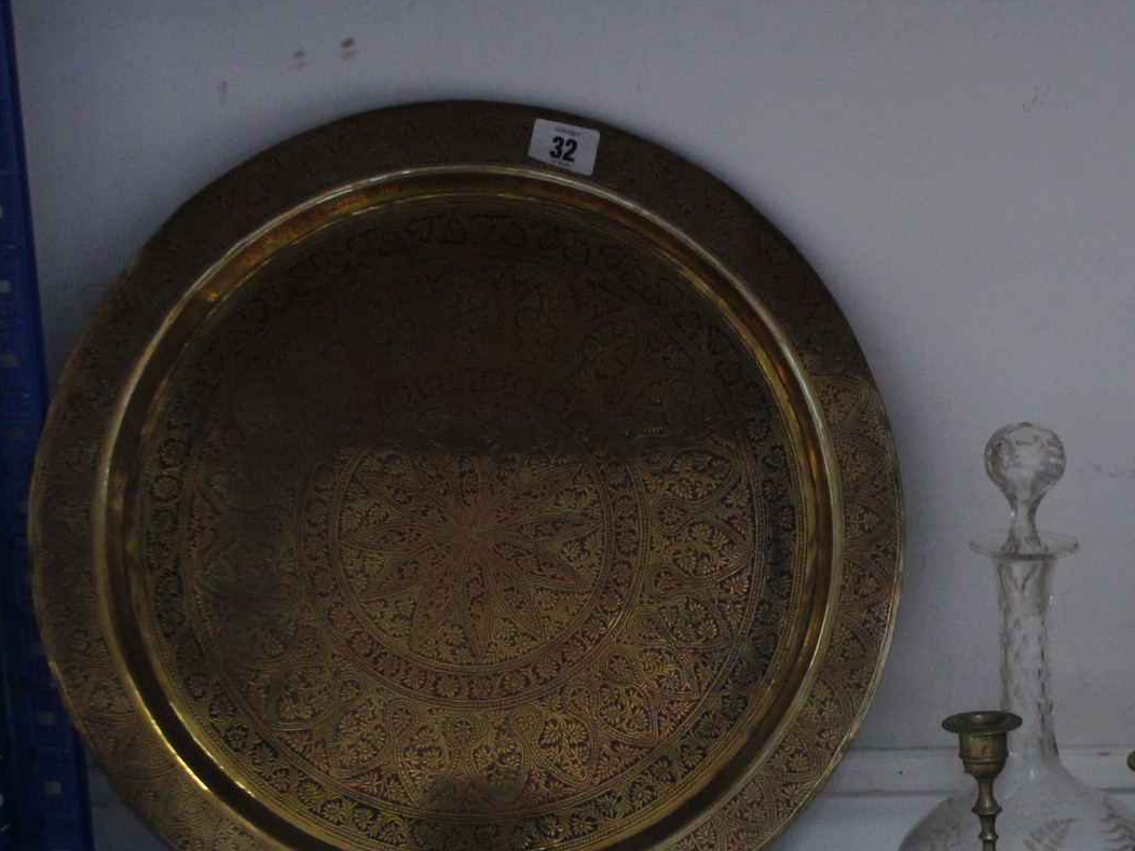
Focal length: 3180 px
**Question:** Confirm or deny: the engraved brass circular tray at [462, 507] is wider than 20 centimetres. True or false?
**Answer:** true

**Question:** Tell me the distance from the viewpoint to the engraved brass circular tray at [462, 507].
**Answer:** ~153.2 centimetres

